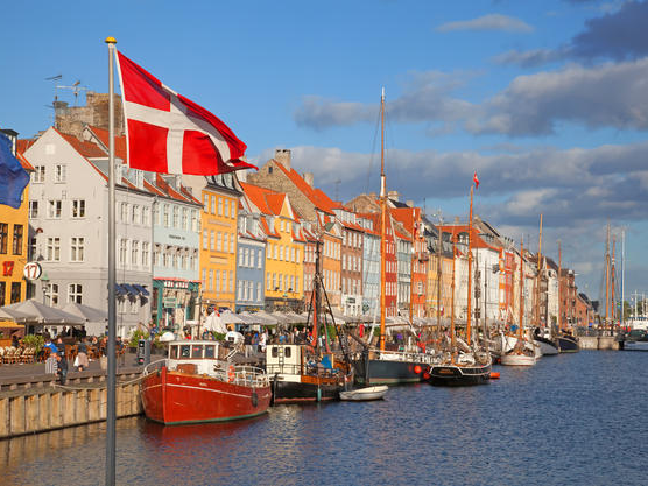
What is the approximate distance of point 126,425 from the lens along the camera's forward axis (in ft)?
143

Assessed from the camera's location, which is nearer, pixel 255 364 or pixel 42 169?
pixel 255 364

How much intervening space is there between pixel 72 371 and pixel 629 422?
2815cm

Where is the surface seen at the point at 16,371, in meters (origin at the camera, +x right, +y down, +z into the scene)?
(-13.15, 5.49, 45.76)

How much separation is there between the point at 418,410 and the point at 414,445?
13775 millimetres

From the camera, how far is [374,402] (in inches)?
2361

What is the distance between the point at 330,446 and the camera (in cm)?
4175

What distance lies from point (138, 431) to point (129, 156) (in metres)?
26.0

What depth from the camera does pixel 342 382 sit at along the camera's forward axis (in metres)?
59.2

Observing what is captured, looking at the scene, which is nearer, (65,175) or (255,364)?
(255,364)

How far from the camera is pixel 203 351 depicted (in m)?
46.2

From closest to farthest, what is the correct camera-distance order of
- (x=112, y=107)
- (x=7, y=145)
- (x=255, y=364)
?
(x=112, y=107)
(x=7, y=145)
(x=255, y=364)

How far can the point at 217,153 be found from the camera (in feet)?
63.2

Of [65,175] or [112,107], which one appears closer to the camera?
[112,107]

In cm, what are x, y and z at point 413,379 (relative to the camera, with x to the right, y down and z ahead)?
(627, 958, 7504)

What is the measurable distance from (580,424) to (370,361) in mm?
19480

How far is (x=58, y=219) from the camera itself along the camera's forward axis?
7587 centimetres

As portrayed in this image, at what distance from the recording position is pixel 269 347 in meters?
54.9

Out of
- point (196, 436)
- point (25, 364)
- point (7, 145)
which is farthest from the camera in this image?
point (25, 364)

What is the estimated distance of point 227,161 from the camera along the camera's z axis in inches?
762

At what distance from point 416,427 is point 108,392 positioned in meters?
34.5

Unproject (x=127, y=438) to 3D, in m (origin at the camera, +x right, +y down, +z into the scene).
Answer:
(-7.39, 7.37, 40.21)

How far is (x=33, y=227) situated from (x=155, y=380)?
36.8 m
